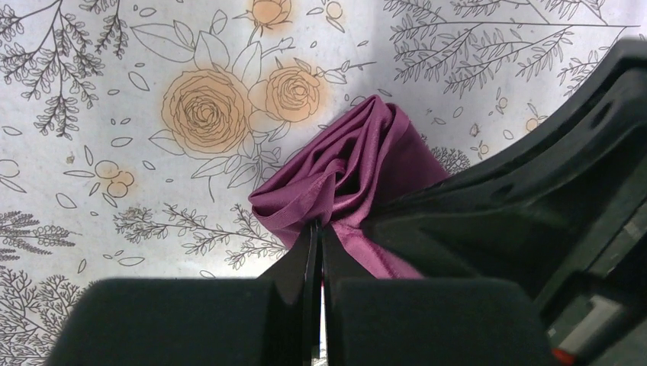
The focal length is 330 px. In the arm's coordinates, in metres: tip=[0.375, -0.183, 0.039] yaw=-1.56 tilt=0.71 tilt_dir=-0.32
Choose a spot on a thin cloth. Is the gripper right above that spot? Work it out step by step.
Thin cloth: pixel (367, 162)
Going straight down, the gripper lands at: (307, 211)
Gap right in the image ≈ 0.021 m
Gap up in the image ≈ 0.030 m
Image right, in the arm's axes = (cos(yaw), sin(yaw)) = (cos(-1.56), sin(-1.56)) = (0.011, -1.000)
Image up, in the arm's axes = (-sin(yaw), cos(yaw)) = (1.000, 0.011)
Move = gap right * image right + gap up * image up = 0.021 * (0.011, -1.000) + 0.030 * (1.000, 0.011) = (0.030, -0.021) m
Target = tip + move = (0.375, -0.183) + (0.030, -0.021) = (0.405, -0.204) m
Distance to move = sqrt(0.030^2 + (-0.021)^2) = 0.037 m
Lined up (within 0.02 m)? 0.037 >= 0.02, so no
